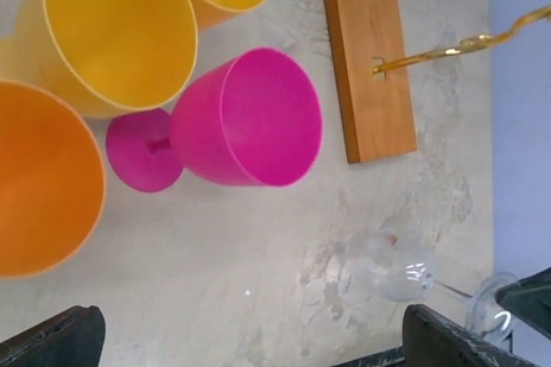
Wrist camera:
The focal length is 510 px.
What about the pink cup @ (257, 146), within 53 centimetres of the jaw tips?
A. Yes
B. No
A.
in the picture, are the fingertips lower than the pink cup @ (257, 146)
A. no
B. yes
B.
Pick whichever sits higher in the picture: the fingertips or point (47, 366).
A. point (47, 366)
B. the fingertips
B.
